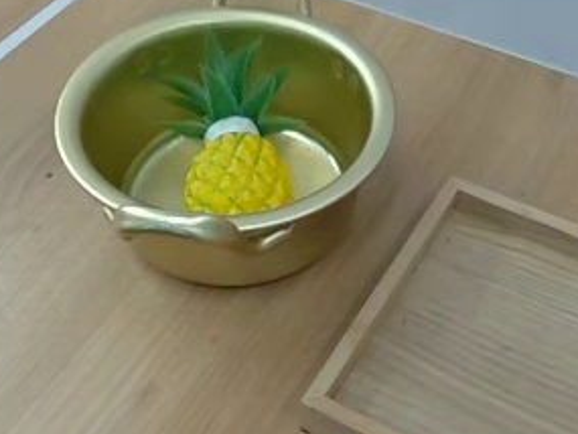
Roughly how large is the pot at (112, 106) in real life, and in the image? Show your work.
Actual size: about 15.7 cm
Opposite edges: (150, 23), (328, 250)
Size in pixels = sqrt((328 - 150)^2 + (250 - 23)^2) = 288 px
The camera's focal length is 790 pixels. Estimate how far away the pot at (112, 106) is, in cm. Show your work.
Depth = focal length * actual size / size in pixels = 790 * 15.7 / 288 = 43.1 cm
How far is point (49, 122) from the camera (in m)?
0.480
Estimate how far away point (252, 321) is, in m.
0.395
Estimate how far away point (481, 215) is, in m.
0.423
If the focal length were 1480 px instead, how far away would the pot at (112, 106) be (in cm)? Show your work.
Depth = focal length * actual size / size in pixels = 1480 * 15.7 / 288 = 80.7 cm
